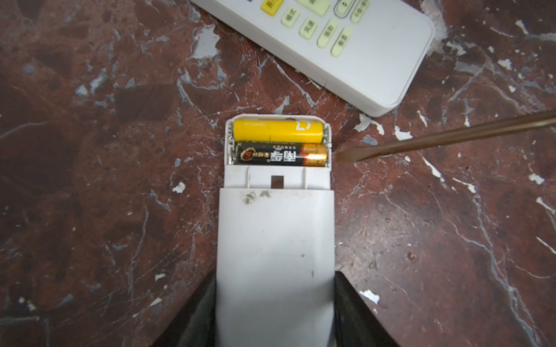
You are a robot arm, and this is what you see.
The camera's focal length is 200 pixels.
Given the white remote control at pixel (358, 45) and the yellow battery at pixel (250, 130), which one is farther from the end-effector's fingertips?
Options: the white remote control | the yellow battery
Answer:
the white remote control
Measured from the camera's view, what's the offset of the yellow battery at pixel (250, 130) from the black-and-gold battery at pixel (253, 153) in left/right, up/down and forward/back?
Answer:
0.2 centimetres left, 1.0 centimetres up, 0.2 centimetres forward
